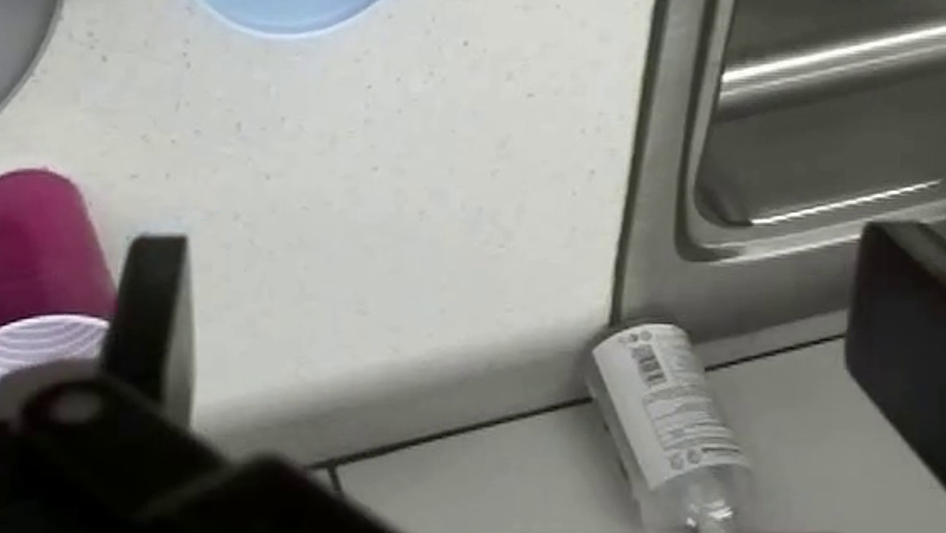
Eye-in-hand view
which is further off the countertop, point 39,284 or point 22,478 It's point 22,478.
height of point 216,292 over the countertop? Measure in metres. Its height is 0.000 metres.
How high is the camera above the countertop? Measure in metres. The camera is at 0.473 metres.
